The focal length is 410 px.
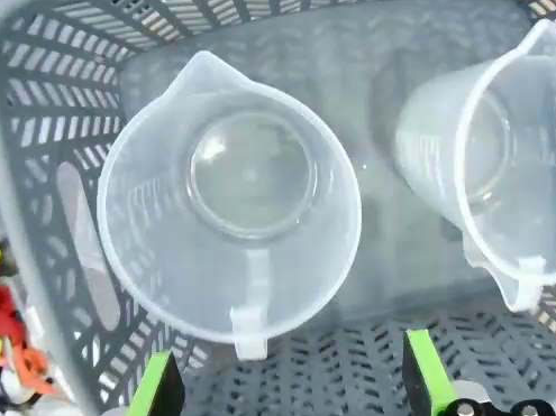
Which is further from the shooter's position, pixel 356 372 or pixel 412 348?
pixel 356 372

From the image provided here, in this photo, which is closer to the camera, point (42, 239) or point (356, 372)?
point (42, 239)

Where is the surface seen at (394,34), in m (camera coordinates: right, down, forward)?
(0.073, -0.108, 0.230)

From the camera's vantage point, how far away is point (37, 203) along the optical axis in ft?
0.486

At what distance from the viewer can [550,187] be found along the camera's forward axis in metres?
0.247

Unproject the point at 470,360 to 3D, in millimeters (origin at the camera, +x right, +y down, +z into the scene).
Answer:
(109, 83, 200)

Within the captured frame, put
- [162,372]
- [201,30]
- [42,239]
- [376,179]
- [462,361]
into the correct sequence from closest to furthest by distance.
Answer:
[162,372] < [42,239] < [462,361] < [201,30] < [376,179]

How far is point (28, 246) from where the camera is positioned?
0.455ft

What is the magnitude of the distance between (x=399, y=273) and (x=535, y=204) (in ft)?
0.369

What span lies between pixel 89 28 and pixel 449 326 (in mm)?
265

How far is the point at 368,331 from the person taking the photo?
0.823 feet

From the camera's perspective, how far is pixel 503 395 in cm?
16.5

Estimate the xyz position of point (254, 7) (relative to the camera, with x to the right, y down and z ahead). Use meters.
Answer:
(-0.012, -0.111, 0.206)

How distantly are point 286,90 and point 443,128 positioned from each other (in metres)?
0.115

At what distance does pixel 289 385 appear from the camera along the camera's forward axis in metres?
0.216

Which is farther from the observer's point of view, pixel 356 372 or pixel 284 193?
pixel 284 193

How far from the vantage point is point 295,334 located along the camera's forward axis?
271mm

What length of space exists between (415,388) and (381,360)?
0.105 meters

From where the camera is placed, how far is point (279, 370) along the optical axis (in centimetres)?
23.1

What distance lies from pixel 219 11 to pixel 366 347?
0.211m

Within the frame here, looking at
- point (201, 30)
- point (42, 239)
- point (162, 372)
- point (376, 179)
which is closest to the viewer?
point (162, 372)

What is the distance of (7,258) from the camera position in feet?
3.685

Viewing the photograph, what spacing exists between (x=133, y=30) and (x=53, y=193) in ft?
0.317
